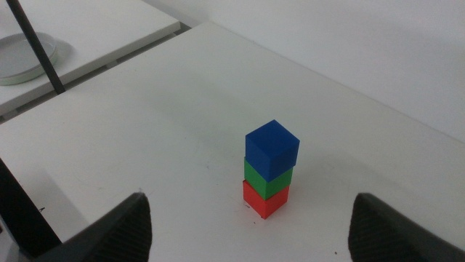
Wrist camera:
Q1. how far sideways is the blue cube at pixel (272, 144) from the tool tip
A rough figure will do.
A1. right by 4 centimeters

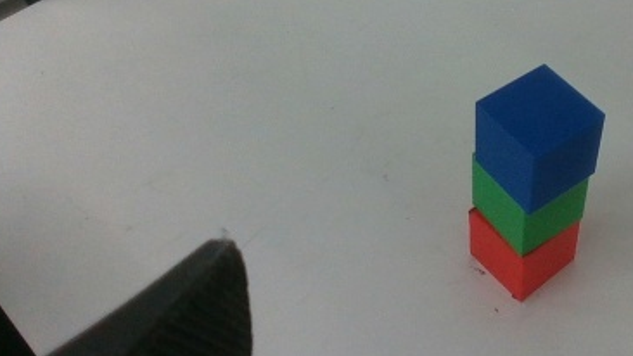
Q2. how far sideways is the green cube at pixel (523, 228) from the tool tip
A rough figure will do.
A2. right by 4 centimeters

